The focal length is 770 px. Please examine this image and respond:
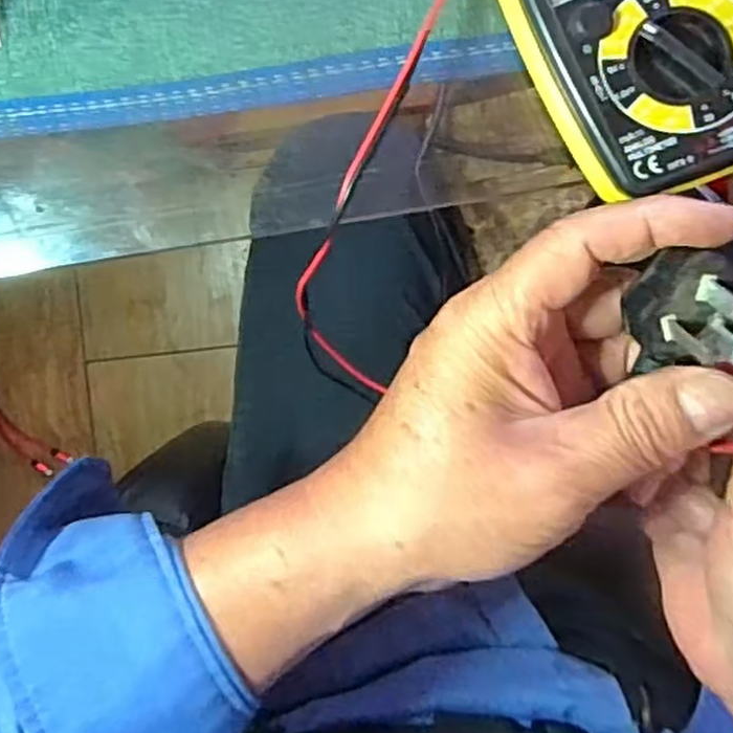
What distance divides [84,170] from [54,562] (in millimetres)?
147

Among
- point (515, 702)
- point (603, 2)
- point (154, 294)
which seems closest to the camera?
point (603, 2)

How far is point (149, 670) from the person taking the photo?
0.269 m

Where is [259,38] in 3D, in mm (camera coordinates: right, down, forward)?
(-41, -125, 272)

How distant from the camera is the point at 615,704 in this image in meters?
0.420

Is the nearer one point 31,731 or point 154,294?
point 31,731

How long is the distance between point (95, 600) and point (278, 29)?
21.3cm

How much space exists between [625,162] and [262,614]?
186 millimetres

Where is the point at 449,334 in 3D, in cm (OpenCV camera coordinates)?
(2.6, -1.2, 26.1)

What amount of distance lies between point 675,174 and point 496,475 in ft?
0.357

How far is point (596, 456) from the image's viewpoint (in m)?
0.254

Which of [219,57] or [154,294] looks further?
[154,294]

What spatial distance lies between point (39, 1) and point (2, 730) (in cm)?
25.7

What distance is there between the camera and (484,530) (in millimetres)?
254

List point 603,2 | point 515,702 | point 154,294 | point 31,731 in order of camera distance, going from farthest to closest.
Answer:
point 154,294 > point 515,702 > point 31,731 > point 603,2

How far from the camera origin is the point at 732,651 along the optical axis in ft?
1.008

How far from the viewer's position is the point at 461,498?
9.96 inches

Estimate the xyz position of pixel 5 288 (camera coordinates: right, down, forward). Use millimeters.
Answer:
(-475, -101, 956)

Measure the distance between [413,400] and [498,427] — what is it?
0.090ft

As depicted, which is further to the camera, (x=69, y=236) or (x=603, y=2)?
(x=69, y=236)

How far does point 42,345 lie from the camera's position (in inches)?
38.44

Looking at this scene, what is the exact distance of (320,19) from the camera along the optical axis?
0.273 meters

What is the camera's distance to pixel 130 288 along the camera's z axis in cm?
94.9
